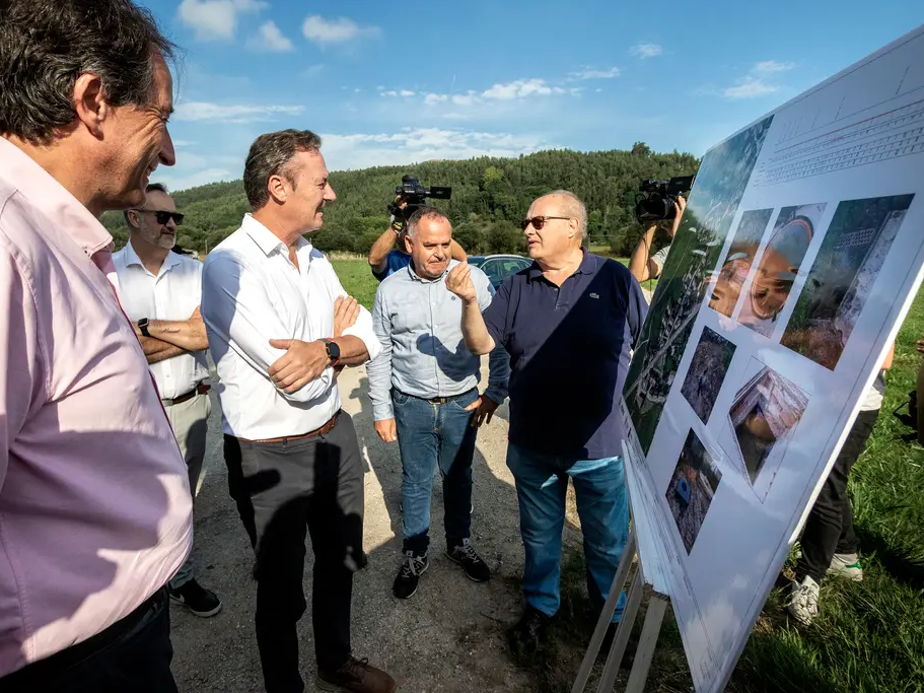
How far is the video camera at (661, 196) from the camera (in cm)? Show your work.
Edge pixels: (639, 189), (690, 189)
Real size: about 29.5 cm
Size in the image = 690 - 639 = 51 px
Focal length: about 480 px
Depth = focal length * real size / size in the image = 480 * 29.5 / 51 = 277.6 cm
